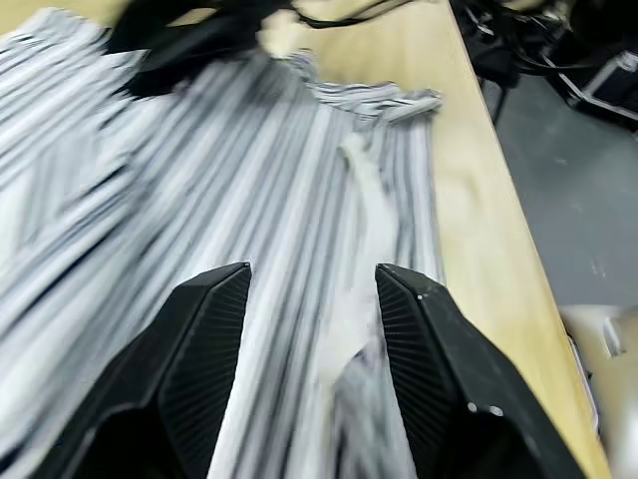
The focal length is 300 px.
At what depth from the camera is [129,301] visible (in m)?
0.135

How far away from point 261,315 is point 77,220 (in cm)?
10.4

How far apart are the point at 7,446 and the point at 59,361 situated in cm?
3.0

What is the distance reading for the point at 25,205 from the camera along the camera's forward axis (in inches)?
5.89

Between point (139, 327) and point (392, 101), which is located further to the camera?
point (392, 101)

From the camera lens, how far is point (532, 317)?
175 millimetres

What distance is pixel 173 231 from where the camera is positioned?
16.3 centimetres

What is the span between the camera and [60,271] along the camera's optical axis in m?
0.135

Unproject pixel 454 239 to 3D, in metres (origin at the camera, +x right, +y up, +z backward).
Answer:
(0.088, 0.011, -0.202)

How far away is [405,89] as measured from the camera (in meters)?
0.313

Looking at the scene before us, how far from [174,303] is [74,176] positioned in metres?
0.156

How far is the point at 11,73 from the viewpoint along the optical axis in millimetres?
213

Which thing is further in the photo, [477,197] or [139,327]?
[477,197]

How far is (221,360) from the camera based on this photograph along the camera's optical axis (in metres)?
0.075

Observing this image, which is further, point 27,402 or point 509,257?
point 509,257

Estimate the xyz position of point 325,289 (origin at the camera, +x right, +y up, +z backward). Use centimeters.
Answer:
(0.2, -1.8, -16.4)

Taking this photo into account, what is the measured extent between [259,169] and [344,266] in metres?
0.092
